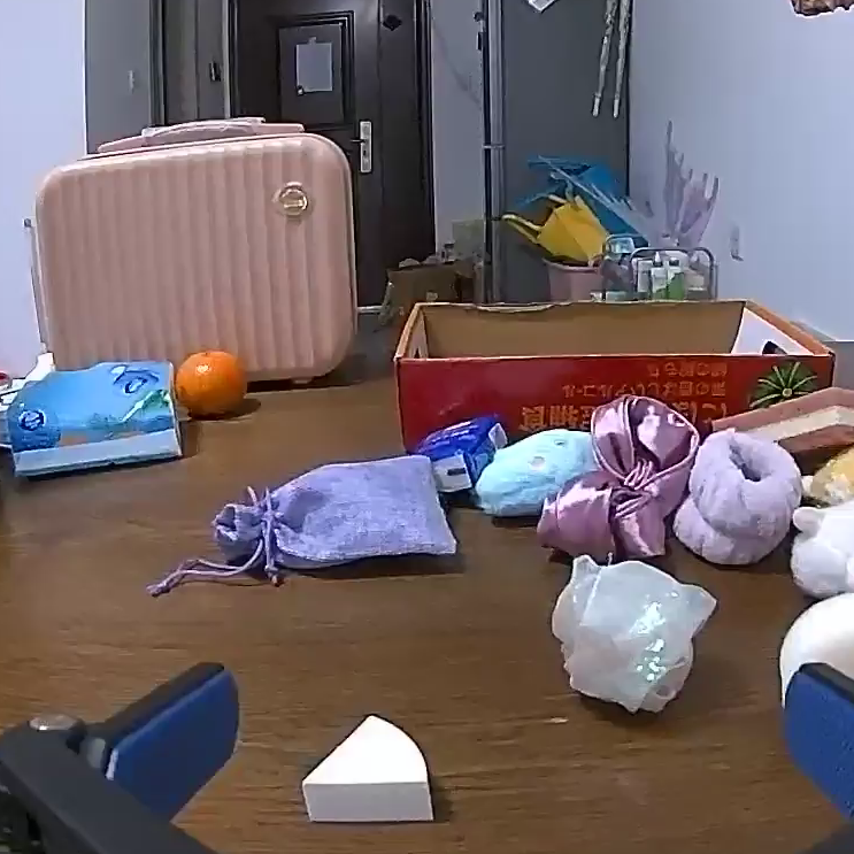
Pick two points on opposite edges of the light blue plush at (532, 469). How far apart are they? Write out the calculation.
Real size ≈ 7.8 cm
Edges: (482, 509), (583, 431)
Apparent size = sqrt((583 - 482)^2 + (509 - 431)^2) = 128 px
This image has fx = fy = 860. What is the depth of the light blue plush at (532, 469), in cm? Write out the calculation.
Depth = focal length * real size / apparent size = 860 * 7.8 / 128 = 52.4 cm
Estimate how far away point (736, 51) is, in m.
2.027
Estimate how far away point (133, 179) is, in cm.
69.9
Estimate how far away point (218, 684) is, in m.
0.129
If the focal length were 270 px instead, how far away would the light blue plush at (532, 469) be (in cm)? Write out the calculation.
Depth = focal length * real size / apparent size = 270 * 7.8 / 128 = 16.5 cm
